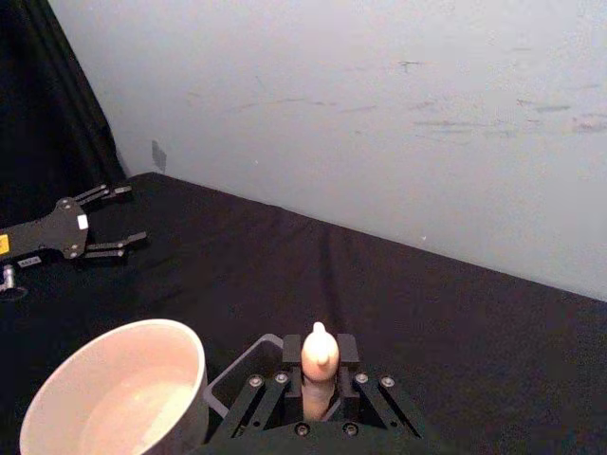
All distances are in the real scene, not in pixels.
### Distance from the spot at pixel <506, 328> to the spot at pixel <103, 217>? No need to be exact. Write numbers in words.
seventy centimetres

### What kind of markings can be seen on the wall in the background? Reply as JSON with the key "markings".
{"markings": "dark scuffs and scratches"}

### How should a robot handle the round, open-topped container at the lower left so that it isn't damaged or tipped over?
Grip it gently by the rim or side and keep it upright while moving it.

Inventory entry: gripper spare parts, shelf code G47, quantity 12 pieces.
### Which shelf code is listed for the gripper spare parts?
The gripper spare parts are listed under shelf code G47.

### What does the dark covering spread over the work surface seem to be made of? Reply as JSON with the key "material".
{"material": "fabric"}

